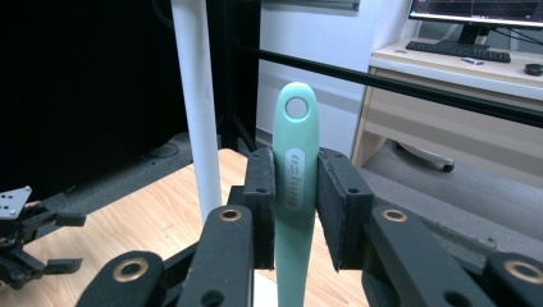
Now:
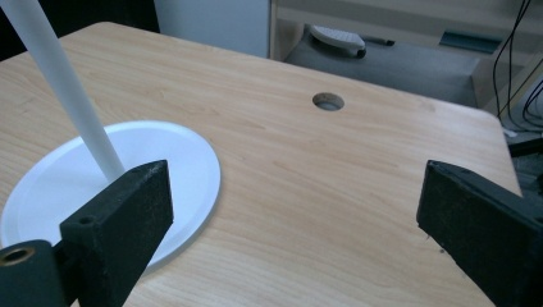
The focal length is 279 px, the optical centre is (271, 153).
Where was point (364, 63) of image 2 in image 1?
[450, 178]
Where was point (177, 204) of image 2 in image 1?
out of view
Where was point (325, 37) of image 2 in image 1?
[410, 147]
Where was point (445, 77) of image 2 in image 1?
out of view
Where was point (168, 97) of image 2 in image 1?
hidden
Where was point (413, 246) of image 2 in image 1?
out of view
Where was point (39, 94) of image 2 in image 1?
[176, 219]
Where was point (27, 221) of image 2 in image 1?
out of view
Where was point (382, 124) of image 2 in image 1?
out of view
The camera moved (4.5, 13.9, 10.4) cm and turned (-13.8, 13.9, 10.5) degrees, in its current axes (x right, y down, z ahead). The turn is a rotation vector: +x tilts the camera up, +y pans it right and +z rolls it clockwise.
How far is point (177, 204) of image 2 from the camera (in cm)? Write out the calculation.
In image 1: out of view, so can't triangulate
Estimated depth ≈ 27.8 cm
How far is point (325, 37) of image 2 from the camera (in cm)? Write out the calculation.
In image 1: (410, 147)
Lens distortion: small
With the camera's turn undone = (410, 147) rotated by (13.8, -13.9, -10.5) degrees = (328, 63)
Disparity in y = 63 - 37 = 26 px
Pixels from centre = 63 - 153 = -90 px
Depth = (focal length · move down - pixels from centre · move ahead) / disparity = (279 · 13.9 - (-90) · 10.4) / 26 = (3878.1 - (-936)) / 26 = 4814.1 / 26 = 185.2 cm
